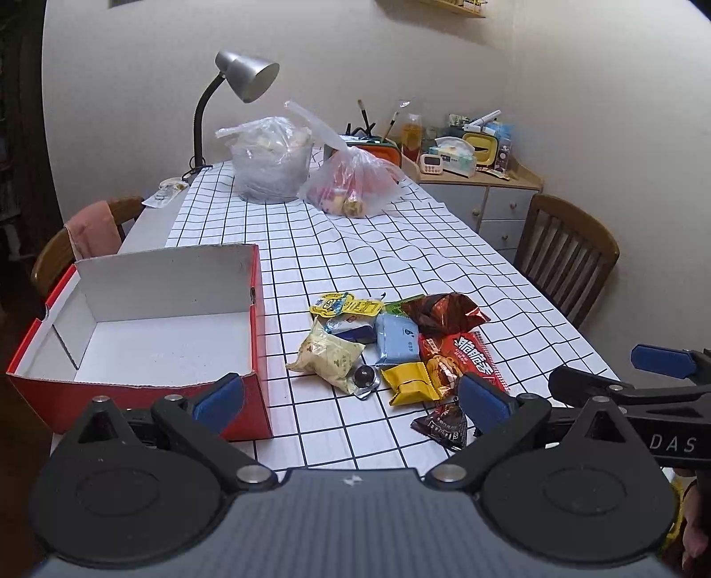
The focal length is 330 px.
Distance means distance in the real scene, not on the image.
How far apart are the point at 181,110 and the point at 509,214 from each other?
1252 mm

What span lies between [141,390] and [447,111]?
138.7 centimetres

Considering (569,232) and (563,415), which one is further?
(569,232)

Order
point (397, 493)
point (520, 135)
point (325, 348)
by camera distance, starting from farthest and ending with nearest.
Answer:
point (520, 135)
point (325, 348)
point (397, 493)

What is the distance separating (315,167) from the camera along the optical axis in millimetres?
873

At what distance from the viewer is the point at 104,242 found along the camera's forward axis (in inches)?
27.82

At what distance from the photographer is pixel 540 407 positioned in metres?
0.081

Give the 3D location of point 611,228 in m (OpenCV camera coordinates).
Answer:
(0.878, -0.229, 0.858)

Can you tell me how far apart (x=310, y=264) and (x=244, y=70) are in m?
0.563

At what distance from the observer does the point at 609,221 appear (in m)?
0.861

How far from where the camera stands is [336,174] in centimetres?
71.5

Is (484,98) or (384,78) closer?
(384,78)

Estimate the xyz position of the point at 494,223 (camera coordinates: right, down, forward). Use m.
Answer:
(0.539, -0.273, 1.163)

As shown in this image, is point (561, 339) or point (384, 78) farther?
point (384, 78)

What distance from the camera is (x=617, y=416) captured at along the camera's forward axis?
6.6 cm

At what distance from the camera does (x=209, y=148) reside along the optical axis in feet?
3.254

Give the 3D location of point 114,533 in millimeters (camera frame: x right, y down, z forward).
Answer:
(-40, 40, 34)

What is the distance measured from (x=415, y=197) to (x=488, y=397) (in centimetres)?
86.0

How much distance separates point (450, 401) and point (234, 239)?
0.501 metres

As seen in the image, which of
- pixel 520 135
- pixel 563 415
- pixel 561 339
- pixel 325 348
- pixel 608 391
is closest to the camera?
pixel 563 415

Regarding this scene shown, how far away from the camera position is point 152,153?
0.925 m

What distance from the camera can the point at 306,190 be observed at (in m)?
0.776

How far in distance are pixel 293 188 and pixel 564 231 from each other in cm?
99.5
